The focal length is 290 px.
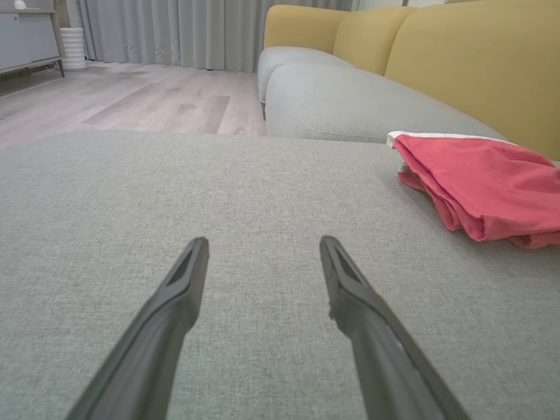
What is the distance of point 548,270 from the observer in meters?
0.222

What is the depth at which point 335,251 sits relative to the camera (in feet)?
0.322

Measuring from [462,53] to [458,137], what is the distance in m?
0.938

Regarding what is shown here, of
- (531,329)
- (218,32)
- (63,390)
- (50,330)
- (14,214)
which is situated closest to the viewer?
(63,390)

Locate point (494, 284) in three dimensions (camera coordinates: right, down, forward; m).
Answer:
(0.151, 0.053, 0.204)

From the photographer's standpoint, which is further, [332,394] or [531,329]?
[531,329]

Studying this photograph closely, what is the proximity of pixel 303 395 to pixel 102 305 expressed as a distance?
0.122 m

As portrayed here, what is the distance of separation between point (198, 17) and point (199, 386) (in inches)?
149.99

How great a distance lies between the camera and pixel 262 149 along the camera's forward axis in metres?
0.369

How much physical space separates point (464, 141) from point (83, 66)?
3.431m

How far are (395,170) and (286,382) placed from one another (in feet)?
0.901

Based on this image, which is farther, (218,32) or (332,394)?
(218,32)

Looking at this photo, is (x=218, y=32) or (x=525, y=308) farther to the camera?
(x=218, y=32)

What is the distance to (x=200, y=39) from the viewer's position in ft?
10.623

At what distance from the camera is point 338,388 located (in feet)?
0.457

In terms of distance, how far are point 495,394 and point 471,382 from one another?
0.013 metres

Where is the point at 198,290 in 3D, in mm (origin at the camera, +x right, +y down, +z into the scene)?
(-25, 25, 86)

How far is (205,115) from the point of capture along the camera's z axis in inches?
70.53

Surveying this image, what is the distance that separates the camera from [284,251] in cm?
20.8

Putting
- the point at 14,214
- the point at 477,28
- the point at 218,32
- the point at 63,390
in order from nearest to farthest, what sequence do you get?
the point at 63,390 < the point at 14,214 < the point at 477,28 < the point at 218,32

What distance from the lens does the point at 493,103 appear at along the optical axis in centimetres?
85.0

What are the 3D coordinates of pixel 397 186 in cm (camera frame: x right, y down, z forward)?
(12.2, -2.4, 30.5)

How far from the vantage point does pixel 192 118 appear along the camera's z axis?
1704 mm
